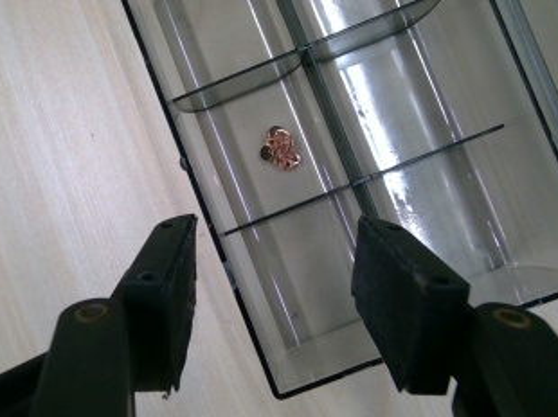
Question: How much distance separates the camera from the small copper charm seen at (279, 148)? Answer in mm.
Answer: 183 mm.

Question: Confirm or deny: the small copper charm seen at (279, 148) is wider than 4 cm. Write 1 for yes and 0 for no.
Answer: 0

